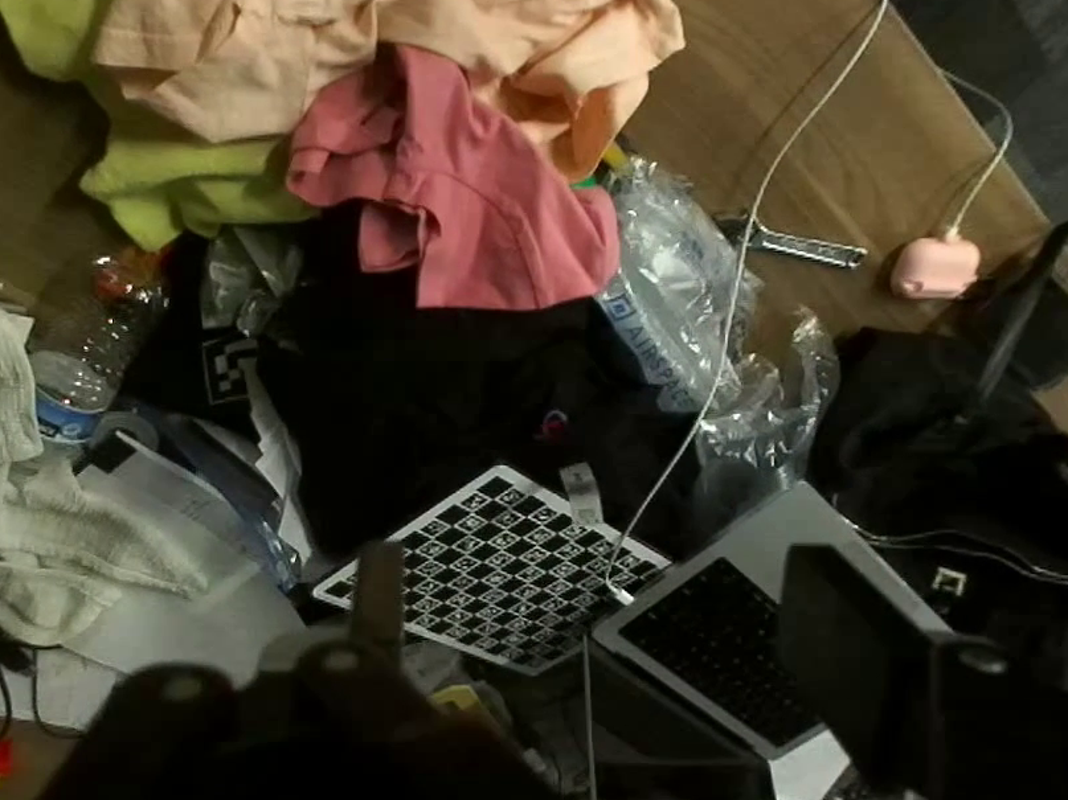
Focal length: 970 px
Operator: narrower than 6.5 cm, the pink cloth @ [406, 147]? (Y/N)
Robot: N
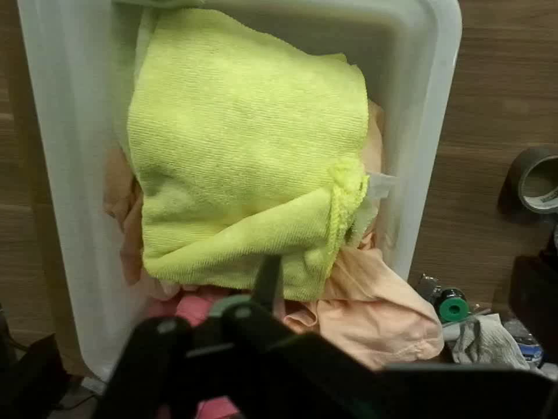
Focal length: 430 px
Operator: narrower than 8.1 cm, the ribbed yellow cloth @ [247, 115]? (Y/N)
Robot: N
